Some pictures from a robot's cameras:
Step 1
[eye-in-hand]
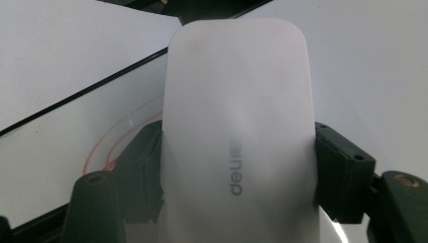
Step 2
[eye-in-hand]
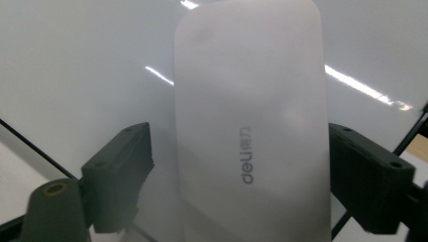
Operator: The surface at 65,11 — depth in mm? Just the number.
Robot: 137
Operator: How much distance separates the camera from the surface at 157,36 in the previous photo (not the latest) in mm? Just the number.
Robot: 325
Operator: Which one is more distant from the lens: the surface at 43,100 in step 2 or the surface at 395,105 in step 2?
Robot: surface at 43,100 in step 2
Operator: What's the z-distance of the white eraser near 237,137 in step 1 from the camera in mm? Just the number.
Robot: 82
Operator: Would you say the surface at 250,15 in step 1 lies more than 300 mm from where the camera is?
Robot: no
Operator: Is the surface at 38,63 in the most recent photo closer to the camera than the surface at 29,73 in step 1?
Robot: yes
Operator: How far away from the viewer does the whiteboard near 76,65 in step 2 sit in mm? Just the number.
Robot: 134
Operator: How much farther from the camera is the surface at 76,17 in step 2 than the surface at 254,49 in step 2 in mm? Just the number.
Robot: 52
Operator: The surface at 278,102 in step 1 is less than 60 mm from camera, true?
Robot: no
